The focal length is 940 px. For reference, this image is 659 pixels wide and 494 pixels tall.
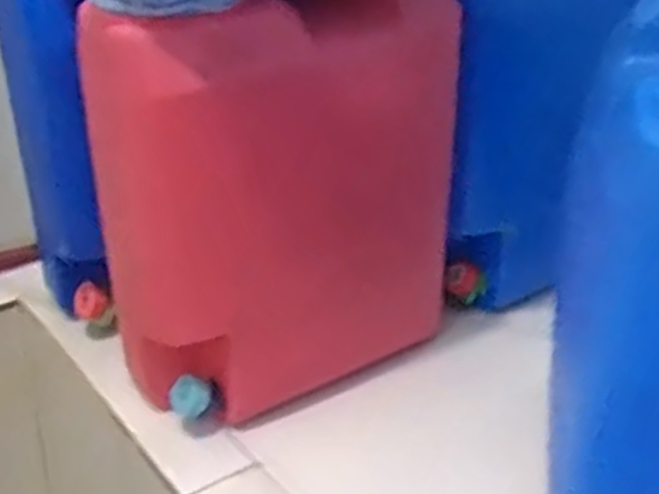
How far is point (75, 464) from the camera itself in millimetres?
1191

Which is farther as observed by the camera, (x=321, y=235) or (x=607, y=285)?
(x=321, y=235)

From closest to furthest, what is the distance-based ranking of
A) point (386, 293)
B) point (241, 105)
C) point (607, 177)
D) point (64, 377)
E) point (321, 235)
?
1. point (607, 177)
2. point (241, 105)
3. point (321, 235)
4. point (386, 293)
5. point (64, 377)

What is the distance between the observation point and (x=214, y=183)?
2.499ft

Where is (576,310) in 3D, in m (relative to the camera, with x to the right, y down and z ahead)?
(0.168, 0.044, 0.642)

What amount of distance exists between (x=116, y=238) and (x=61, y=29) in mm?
214

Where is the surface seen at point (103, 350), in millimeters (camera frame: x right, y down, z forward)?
(-251, 115, 1040)

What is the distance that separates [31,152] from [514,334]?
53.8cm

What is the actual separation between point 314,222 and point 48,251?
14.20 inches

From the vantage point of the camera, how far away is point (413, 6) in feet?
2.584

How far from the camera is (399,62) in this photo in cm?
78.6

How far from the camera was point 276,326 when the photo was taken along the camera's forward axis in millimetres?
828

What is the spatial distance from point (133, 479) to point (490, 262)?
576 mm

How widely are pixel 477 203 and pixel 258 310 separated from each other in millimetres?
290

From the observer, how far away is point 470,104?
931mm

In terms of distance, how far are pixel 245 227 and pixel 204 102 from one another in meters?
0.110

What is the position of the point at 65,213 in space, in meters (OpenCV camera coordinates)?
(-0.280, -0.036, 0.994)

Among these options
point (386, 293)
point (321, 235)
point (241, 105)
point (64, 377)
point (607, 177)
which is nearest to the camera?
point (607, 177)

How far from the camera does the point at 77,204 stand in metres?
0.986

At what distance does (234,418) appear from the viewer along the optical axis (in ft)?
2.838

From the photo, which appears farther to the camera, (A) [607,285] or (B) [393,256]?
(B) [393,256]

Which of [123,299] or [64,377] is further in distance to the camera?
[64,377]

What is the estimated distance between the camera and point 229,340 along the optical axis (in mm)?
812
